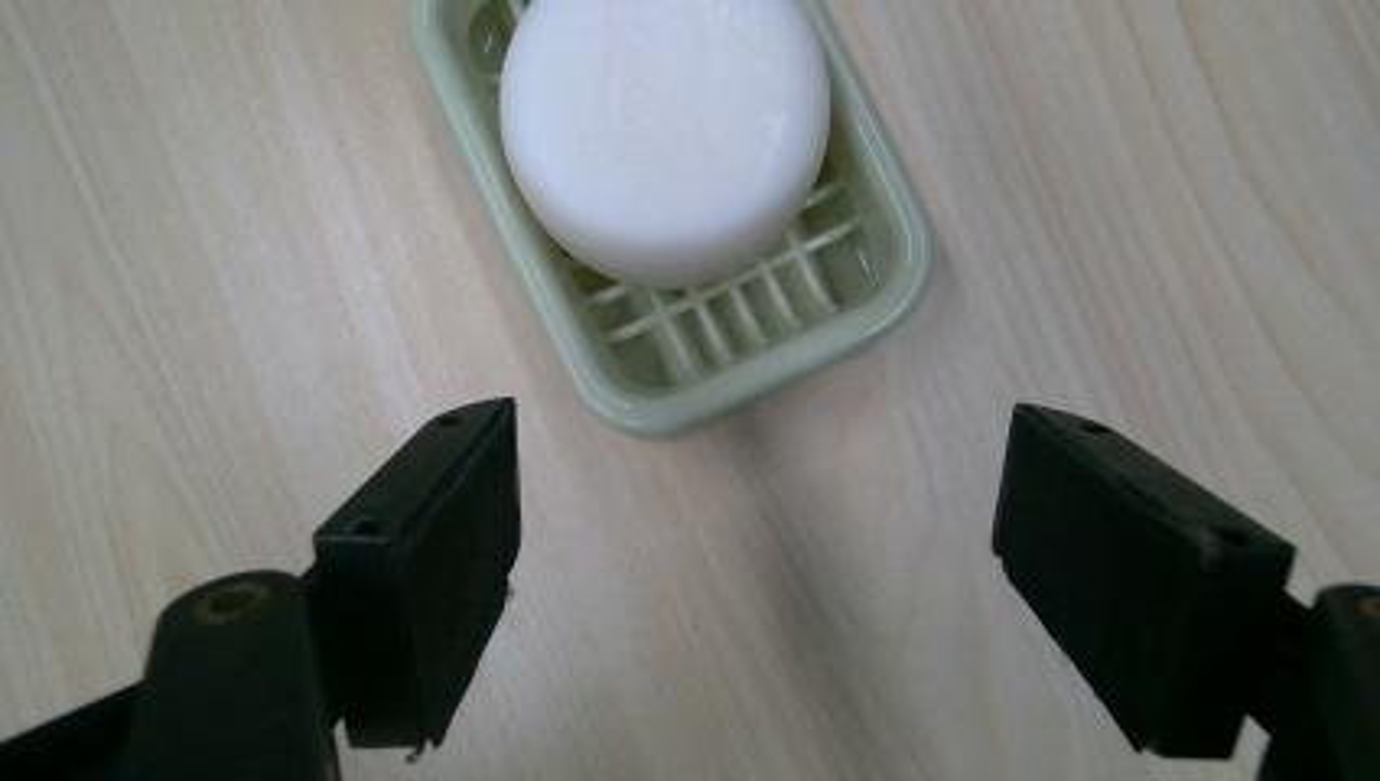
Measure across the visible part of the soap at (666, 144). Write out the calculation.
Real size ≈ 6.2 cm
Opposite edges: (502, 144), (825, 144)
Size in pixels = 825 − 502 = 323 px
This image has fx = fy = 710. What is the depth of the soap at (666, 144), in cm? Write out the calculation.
Depth = focal length × real size / size in pixels = 710 × 6.2 / 323 = 13.6 cm
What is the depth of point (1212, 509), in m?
0.07
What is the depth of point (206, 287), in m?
0.19
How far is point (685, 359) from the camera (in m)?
0.17
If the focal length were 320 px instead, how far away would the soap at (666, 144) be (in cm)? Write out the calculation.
Depth = focal length × real size / size in pixels = 320 × 6.2 / 323 = 6.1 cm
